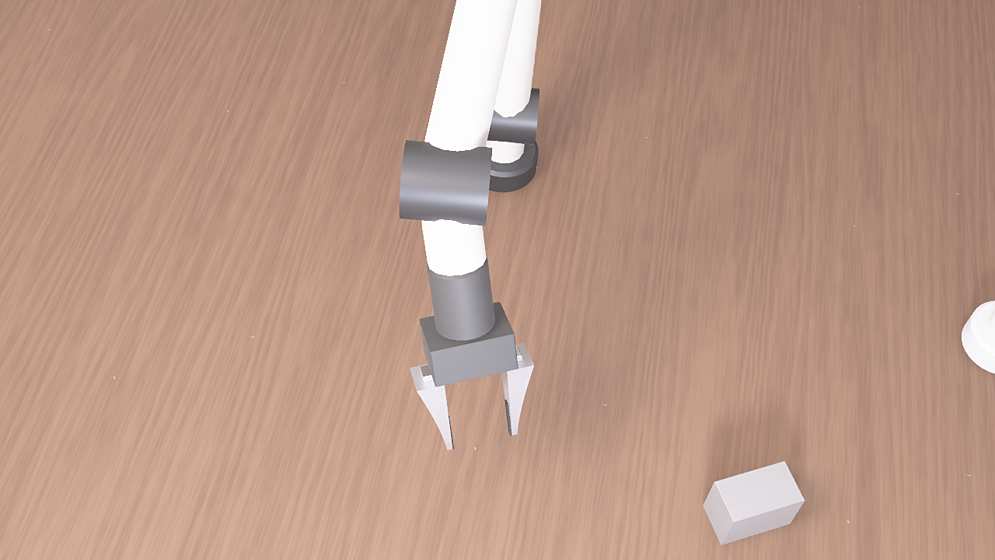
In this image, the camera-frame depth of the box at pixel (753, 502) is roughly 1.14 metres.
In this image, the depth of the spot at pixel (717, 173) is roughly 1.43 metres.
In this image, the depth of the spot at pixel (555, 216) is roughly 1.38 metres.
